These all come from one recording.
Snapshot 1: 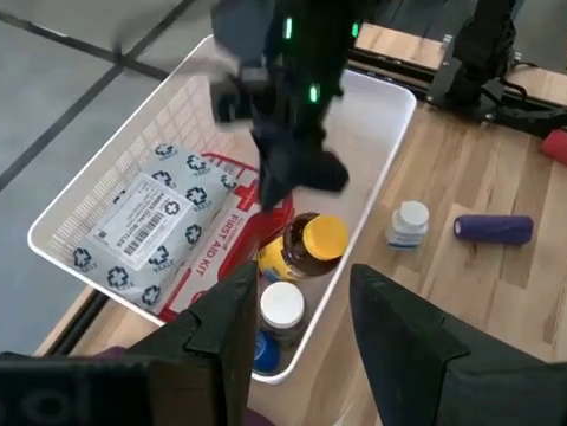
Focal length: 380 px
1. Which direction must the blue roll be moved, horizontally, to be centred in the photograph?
left
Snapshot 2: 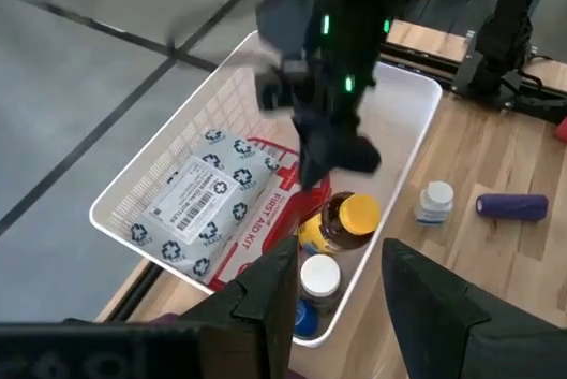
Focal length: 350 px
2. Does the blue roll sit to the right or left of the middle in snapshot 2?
right
